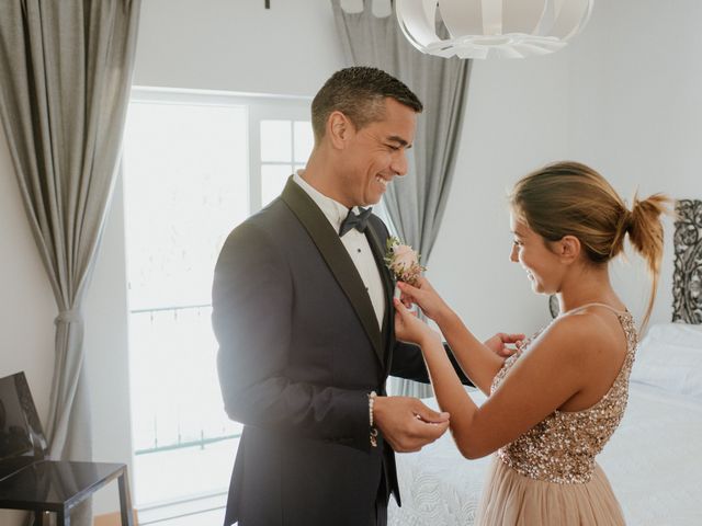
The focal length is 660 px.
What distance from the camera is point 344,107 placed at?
62.2 inches

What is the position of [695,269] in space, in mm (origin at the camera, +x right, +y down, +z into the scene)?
(1976, 35, 3809)

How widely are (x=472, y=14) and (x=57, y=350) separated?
2.39 meters

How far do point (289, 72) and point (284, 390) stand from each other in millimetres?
2600

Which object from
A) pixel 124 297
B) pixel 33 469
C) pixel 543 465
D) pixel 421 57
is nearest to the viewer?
pixel 543 465

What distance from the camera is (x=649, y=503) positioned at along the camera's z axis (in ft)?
6.98

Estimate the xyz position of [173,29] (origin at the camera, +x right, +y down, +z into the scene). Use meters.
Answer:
(-0.88, -1.16, 3.30)

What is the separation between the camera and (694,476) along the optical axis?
234cm

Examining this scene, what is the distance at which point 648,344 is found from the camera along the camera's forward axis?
3713 millimetres

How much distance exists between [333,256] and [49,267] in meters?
2.04

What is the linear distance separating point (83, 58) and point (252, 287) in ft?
7.10

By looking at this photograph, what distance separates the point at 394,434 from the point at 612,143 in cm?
361

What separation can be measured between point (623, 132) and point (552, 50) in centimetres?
257

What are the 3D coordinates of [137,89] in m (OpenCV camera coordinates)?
(-1.07, -0.87, 3.34)

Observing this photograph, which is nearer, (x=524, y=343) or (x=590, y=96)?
(x=524, y=343)

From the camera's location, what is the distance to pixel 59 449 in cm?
304

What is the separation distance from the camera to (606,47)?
4.36 metres

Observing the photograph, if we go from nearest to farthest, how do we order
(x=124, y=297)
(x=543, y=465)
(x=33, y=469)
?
(x=543, y=465), (x=33, y=469), (x=124, y=297)

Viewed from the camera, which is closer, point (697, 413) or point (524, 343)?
point (524, 343)

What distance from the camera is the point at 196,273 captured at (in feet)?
16.8

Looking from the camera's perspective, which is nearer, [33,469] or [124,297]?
[33,469]

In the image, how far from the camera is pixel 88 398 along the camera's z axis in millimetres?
3135

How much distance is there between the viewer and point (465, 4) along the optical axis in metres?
1.67
